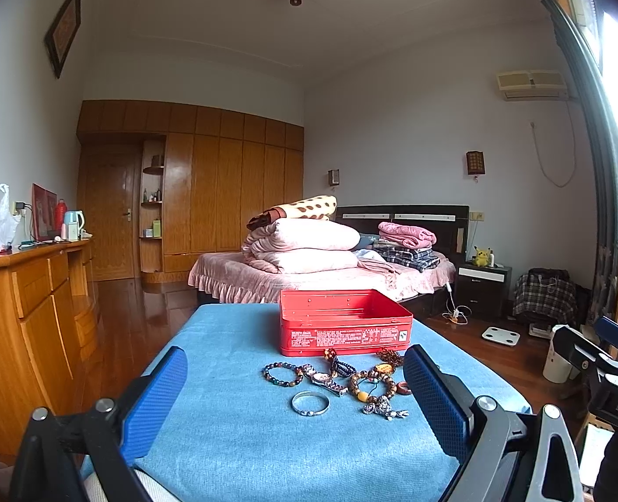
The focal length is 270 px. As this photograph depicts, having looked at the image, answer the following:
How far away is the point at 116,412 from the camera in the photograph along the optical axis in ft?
0.182

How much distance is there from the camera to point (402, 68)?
9.319 feet

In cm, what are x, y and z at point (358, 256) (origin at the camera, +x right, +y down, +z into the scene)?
(37.4, 4.1, 201.0)

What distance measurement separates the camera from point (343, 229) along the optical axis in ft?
5.801

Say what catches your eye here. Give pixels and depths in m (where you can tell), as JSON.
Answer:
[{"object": "blue cloth", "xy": [251, 454], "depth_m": 0.209}, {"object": "bed", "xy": [321, 275]}, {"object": "silver bangle", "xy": [310, 404]}, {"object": "wristwatch", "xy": [324, 380], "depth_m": 0.353}, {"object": "wooden dresser", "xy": [19, 296]}, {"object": "dark beaded bracelet", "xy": [283, 373]}]

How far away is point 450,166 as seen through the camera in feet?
8.314

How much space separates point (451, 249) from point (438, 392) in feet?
9.275

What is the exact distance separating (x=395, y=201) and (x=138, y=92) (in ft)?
12.427

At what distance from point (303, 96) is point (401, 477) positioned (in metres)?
5.222

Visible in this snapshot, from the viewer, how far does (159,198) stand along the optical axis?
321.8 centimetres

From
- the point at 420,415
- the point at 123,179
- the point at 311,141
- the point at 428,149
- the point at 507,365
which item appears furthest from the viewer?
the point at 311,141

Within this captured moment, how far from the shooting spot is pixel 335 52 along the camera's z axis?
10.389ft

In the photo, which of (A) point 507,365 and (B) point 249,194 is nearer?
(A) point 507,365

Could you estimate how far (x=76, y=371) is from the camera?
883 millimetres

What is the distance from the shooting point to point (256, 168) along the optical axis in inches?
155.86

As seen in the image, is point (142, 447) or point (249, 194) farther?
point (249, 194)

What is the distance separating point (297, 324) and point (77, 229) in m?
1.994

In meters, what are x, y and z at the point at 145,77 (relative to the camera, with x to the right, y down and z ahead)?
(-2.262, -2.546, 2.717)
